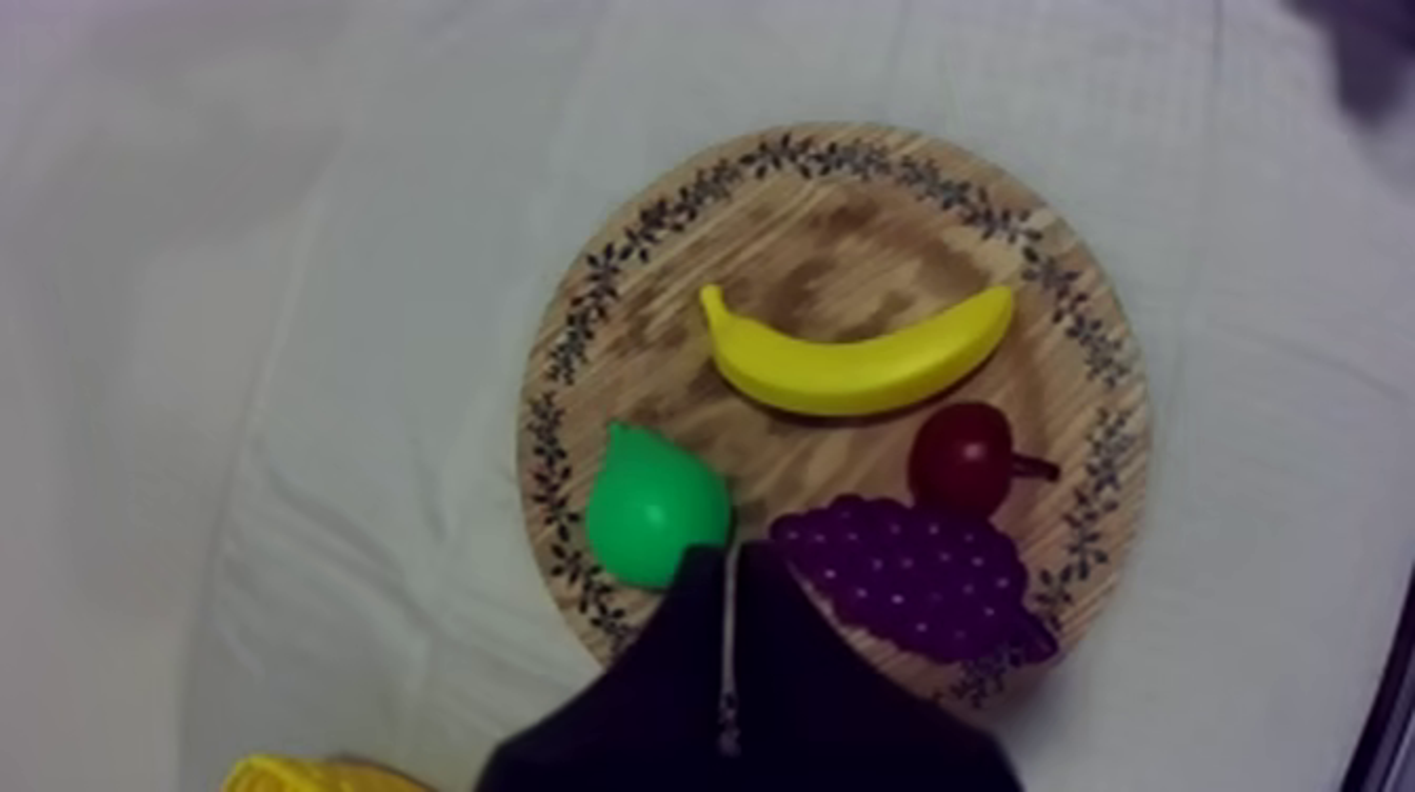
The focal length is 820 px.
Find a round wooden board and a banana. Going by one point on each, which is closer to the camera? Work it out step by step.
Round wooden board: at (847, 222), depth ~ 40.7 cm
Banana: at (858, 378), depth ~ 36.2 cm
Comparison: 36.2 < 40.7
Closer: banana
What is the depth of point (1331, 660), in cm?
30.3
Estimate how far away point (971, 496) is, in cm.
33.8
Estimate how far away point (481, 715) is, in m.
0.44
